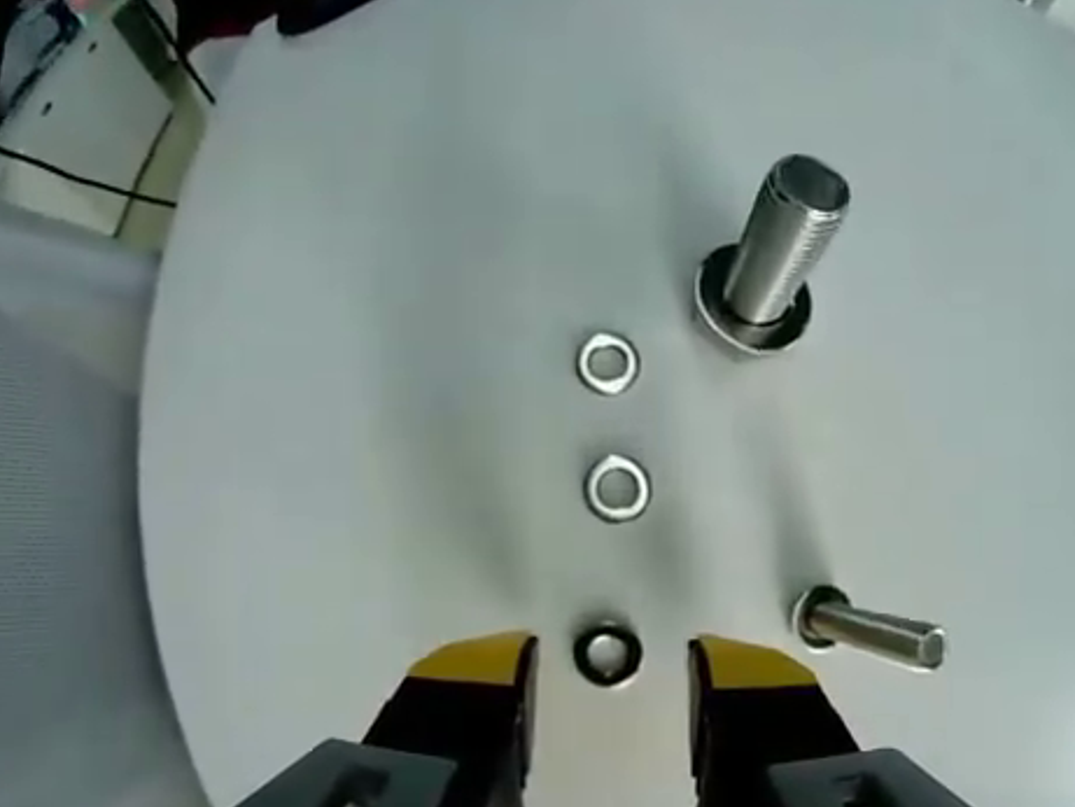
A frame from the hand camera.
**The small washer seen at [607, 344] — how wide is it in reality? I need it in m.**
0.018 m, roughly.

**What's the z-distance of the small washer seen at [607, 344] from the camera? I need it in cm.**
Maybe 14.9 cm.

